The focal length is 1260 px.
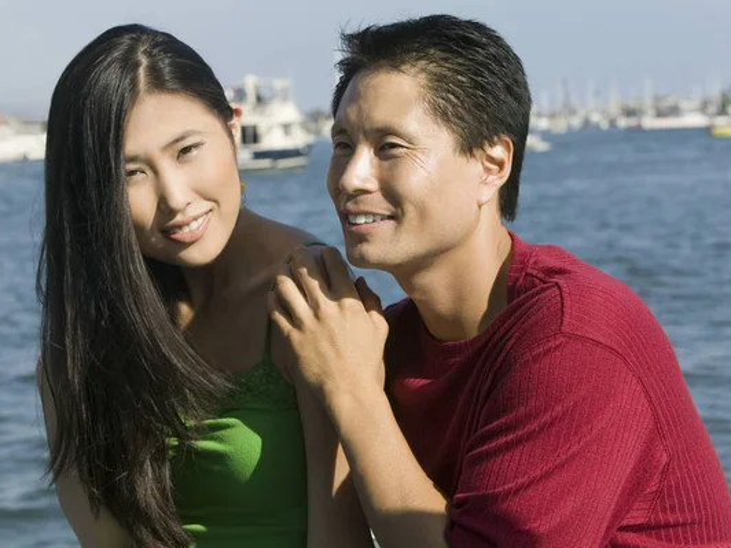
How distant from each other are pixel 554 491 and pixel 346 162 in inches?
29.6

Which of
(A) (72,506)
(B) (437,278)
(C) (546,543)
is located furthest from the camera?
(A) (72,506)

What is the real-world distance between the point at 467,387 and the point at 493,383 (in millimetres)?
114

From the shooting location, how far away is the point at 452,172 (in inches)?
92.7

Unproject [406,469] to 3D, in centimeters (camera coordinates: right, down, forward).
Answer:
(7, 35, 225)

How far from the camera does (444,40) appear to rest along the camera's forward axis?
2.39 metres

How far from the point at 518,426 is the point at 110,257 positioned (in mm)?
995

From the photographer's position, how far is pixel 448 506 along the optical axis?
2235mm

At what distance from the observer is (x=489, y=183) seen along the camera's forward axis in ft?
7.94

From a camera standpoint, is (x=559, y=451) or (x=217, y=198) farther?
(x=217, y=198)

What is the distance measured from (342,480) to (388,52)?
851mm

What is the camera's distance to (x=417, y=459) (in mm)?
2540

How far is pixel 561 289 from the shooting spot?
219 centimetres

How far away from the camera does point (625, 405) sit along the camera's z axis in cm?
208

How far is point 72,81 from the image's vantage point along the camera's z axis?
2.59 meters

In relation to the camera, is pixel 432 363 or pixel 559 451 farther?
pixel 432 363

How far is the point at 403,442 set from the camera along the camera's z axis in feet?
7.51

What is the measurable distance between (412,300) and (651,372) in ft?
1.88

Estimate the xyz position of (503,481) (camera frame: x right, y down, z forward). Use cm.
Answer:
(23, 34, 209)

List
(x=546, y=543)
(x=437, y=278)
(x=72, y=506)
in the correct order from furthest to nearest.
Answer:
1. (x=72, y=506)
2. (x=437, y=278)
3. (x=546, y=543)

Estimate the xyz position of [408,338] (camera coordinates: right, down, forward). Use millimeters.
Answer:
(90, 135, 2642)

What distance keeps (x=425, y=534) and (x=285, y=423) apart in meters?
0.59

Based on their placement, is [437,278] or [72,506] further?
[72,506]
